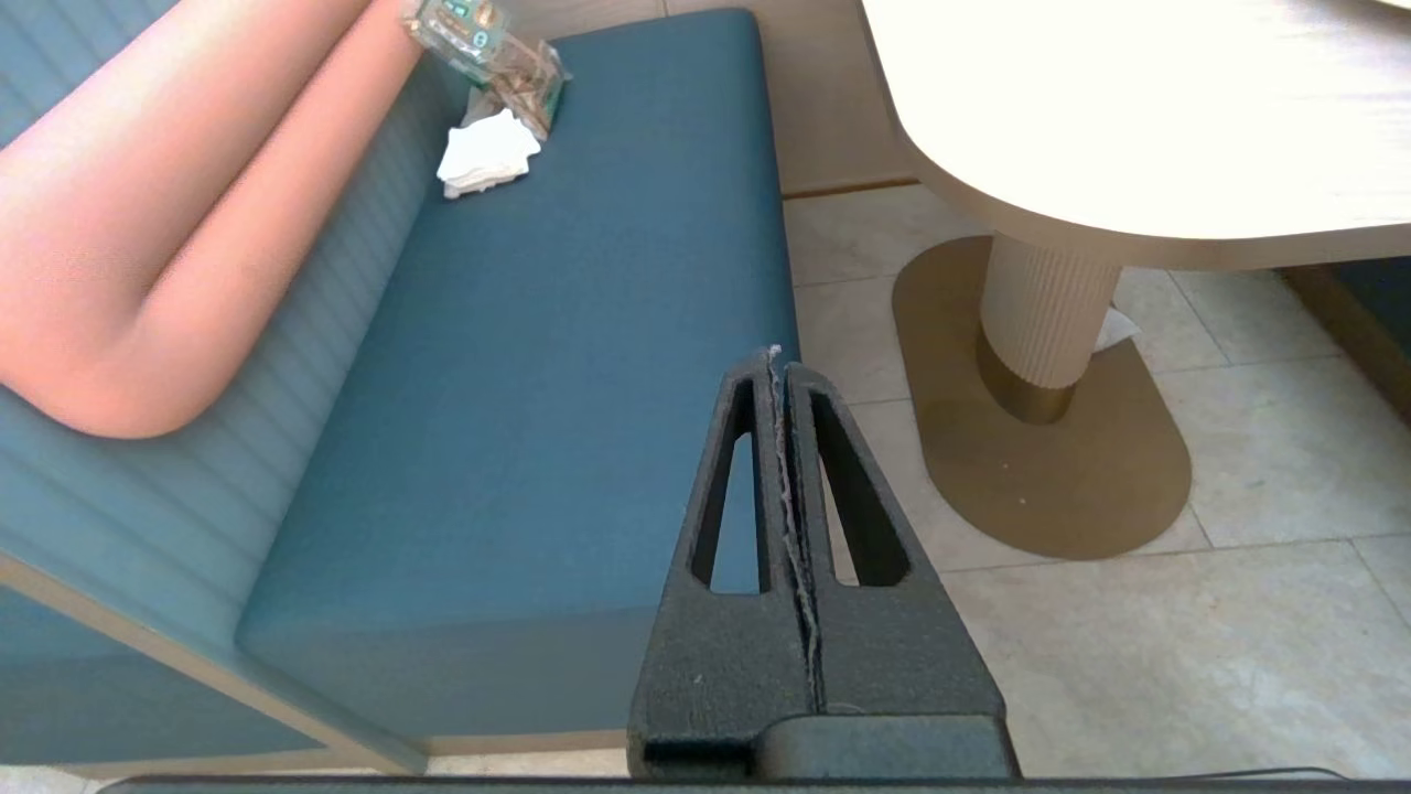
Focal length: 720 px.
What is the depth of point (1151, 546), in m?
1.029
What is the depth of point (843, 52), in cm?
147.3
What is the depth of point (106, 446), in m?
0.546
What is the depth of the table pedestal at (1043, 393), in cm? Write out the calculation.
Real size ≈ 41.1 cm
Opposite edges: (921, 439), (1140, 358)
Size in the image = √((1140 - 921)² + (439 - 358)²) = 233 px
Depth = focal length · real size / size in the image = 720 · 41.1 / 233 = 127.0 cm
